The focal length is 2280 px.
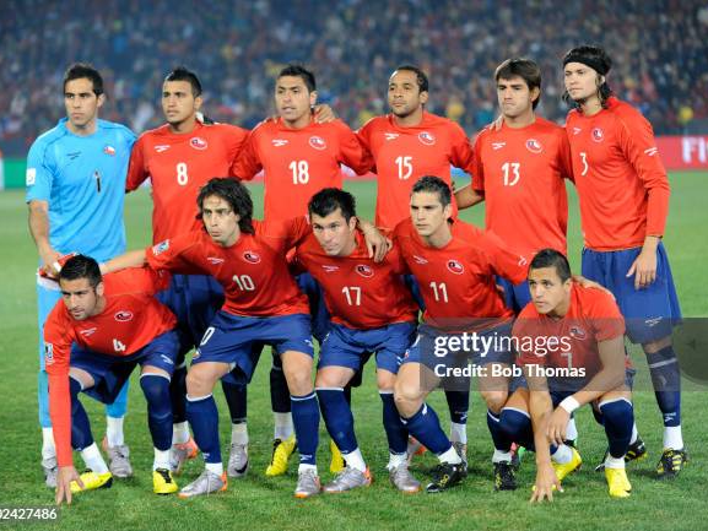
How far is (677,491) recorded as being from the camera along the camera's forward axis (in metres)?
11.3

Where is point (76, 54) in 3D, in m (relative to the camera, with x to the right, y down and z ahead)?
(-7.81, -5.95, 64.31)

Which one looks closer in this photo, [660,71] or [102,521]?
[102,521]

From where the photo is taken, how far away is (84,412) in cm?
1230

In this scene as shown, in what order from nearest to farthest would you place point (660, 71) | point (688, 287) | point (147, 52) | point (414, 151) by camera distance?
point (414, 151), point (688, 287), point (660, 71), point (147, 52)

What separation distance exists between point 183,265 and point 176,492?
127 cm

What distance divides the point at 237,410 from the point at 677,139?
35.8 meters

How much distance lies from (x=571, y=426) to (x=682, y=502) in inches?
68.1

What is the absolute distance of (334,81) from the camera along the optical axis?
60750 millimetres

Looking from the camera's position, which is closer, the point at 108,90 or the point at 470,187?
the point at 470,187

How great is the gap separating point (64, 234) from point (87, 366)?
116 cm

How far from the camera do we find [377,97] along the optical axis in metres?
58.8

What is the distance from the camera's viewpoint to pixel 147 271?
41.0 ft

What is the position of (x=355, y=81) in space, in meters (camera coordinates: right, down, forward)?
(0.03, -4.87, 60.34)

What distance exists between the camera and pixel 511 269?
11.8m

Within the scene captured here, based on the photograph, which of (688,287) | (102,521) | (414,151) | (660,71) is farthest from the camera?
(660,71)

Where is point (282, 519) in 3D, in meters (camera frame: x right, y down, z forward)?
(-0.34, 1.20, 10.80)

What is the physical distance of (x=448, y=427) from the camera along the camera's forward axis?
14172 millimetres

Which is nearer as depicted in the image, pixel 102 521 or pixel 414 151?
pixel 102 521

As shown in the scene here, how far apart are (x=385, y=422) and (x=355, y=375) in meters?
0.51

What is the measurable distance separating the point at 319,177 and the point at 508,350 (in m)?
1.83

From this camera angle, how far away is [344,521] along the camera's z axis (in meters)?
10.7

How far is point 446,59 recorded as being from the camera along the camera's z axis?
197 feet
